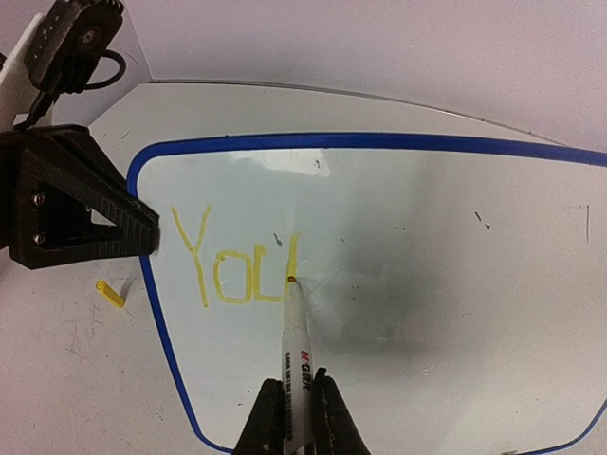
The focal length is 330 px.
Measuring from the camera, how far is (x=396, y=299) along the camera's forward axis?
0.136 metres

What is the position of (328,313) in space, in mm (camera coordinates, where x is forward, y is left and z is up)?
(144, -14, -38)

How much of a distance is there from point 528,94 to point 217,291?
0.542 m

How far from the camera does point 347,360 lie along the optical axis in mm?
151

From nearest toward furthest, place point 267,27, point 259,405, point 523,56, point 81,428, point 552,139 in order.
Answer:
1. point 259,405
2. point 81,428
3. point 523,56
4. point 552,139
5. point 267,27

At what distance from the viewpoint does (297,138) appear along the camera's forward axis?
12.1 centimetres

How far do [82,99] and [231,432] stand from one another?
72.7 centimetres

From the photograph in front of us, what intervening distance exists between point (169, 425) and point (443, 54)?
596 millimetres

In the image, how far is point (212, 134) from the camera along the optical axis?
0.488 meters

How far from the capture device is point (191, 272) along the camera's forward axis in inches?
5.82

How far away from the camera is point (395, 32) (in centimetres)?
44.0

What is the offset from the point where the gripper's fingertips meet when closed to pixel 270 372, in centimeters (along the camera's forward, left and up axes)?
(6.8, 1.6, -2.5)

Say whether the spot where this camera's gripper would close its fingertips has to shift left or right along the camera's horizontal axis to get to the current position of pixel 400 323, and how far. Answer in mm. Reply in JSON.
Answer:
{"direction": "right", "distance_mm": 45}

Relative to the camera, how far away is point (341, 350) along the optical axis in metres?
0.149

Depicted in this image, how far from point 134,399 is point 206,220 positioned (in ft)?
0.731

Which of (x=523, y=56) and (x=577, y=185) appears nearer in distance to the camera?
(x=577, y=185)

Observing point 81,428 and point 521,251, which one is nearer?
point 521,251

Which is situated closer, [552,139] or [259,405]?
[259,405]

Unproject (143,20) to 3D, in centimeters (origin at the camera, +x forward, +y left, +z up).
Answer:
(59.9, 35.9, 48.8)

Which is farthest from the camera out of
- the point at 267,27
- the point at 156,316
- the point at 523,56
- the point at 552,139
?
the point at 267,27

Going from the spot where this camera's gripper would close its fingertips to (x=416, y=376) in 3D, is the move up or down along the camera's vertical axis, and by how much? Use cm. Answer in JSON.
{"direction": "down", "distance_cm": 2.4}

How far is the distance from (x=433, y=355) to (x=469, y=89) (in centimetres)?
48.2

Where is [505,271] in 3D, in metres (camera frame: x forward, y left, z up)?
(0.122, -0.091, -0.019)

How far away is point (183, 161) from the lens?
0.131m

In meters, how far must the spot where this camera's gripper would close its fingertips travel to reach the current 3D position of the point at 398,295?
0.063

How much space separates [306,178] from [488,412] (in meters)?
0.172

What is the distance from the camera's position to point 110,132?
1.819 feet
